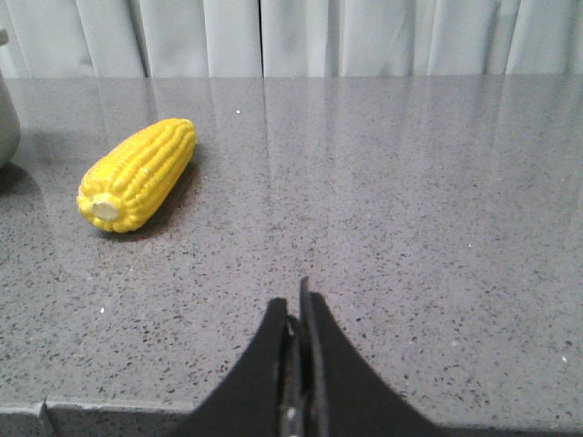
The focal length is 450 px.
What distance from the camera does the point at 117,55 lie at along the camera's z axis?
747 millimetres

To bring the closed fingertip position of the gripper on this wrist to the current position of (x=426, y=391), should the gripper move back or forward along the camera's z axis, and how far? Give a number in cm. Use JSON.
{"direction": "forward", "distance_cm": 7.8}

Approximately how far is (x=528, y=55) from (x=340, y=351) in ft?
2.531

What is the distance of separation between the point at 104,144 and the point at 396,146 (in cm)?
30.1

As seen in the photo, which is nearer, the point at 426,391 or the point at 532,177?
the point at 426,391

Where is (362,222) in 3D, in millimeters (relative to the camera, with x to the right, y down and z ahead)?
(52, 10, 317)

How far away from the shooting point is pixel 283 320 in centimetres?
9.8

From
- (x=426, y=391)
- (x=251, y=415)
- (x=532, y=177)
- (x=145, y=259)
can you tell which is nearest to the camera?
(x=251, y=415)

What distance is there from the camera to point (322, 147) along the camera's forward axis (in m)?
0.449

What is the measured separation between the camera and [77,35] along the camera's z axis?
2.425 feet

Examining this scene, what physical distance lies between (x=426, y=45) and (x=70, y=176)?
0.566m

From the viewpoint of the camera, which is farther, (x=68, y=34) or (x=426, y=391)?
(x=68, y=34)

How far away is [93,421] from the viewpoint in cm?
19.4

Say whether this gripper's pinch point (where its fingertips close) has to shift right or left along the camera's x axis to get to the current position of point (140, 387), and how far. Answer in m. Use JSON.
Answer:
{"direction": "left", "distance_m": 0.068}

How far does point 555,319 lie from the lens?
231 millimetres

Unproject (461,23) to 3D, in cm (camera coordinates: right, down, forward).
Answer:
(26.5, -28.4, 69.4)

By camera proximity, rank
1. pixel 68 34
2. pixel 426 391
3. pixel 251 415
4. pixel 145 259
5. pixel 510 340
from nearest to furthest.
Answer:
pixel 251 415
pixel 426 391
pixel 510 340
pixel 145 259
pixel 68 34

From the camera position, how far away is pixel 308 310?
10.3 cm

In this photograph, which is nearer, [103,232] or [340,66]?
[103,232]

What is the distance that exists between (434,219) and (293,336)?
0.810ft

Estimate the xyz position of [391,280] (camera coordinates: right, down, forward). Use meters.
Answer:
(0.059, 0.042, 0.259)

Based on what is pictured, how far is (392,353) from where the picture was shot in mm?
212

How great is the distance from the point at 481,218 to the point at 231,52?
54.1 centimetres

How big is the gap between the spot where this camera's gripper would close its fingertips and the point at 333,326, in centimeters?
2.3

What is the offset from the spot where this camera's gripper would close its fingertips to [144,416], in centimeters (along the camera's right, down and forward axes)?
(-6.4, 5.6, 7.4)

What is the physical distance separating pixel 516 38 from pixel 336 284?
62.7 cm

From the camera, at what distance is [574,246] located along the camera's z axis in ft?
0.942
